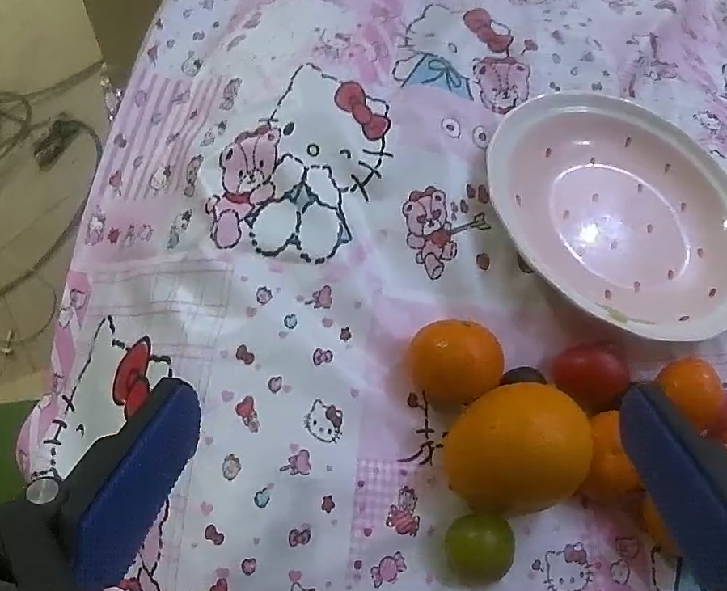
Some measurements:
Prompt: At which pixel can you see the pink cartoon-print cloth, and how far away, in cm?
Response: (325, 242), 25.5 centimeters

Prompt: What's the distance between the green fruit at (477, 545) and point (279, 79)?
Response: 28.6 centimeters.

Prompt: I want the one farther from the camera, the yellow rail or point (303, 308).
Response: I don't see any yellow rail in this image.

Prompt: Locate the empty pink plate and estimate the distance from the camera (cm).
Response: (622, 217), 29.5 centimeters

